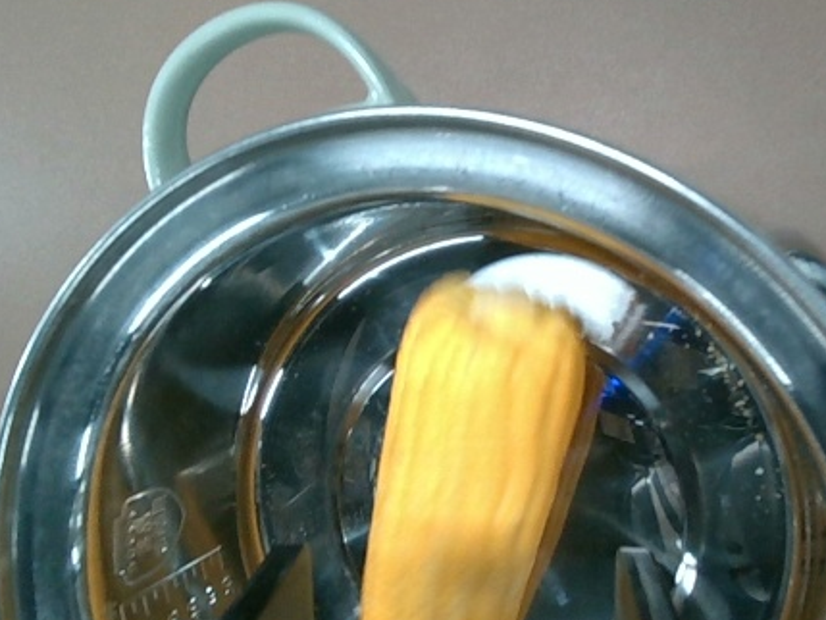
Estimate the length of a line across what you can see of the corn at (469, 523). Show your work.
True size ≈ 4.9 cm
Edges: (374, 507), (556, 538)
Size in pixels = sqrt((556 - 374)^2 + (538 - 507)^2) = 185 px
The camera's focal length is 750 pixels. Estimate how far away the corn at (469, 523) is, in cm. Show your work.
Distance from the camera = focal length * true size / size in pixels = 750 * 4.9 / 185 = 19.9 cm
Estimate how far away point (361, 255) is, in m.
0.217
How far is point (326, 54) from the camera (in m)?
0.311
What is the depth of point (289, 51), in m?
0.315
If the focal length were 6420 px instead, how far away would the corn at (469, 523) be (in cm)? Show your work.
Distance from the camera = focal length * true size / size in pixels = 6420 * 4.9 / 185 = 170.0 cm
